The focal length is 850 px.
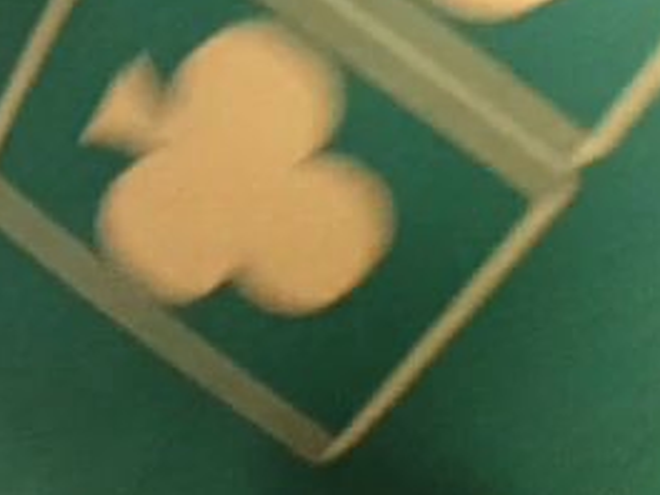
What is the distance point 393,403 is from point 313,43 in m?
0.040

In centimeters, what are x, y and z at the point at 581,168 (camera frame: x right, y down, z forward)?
(2.4, -0.7, 8.0)

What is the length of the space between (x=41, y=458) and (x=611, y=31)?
0.296 feet

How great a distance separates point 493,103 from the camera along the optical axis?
0.080 m

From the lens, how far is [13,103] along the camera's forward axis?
3.66 inches

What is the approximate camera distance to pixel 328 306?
3.61 inches

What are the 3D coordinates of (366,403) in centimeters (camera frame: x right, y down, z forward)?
(0.4, 1.8, 9.5)

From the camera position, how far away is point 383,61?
0.081 m

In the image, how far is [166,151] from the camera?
0.296 ft

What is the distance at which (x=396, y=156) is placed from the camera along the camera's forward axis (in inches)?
3.30

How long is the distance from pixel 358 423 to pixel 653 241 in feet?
0.127

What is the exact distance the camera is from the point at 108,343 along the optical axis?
0.332ft

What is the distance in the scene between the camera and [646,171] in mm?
78

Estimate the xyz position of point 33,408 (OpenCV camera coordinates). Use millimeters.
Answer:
(-39, 22, 108)

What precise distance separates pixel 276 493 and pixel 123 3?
6.0 cm

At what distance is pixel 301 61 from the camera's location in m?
0.083

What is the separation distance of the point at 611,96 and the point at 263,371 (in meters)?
0.049

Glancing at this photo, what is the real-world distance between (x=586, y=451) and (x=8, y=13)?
8.1cm
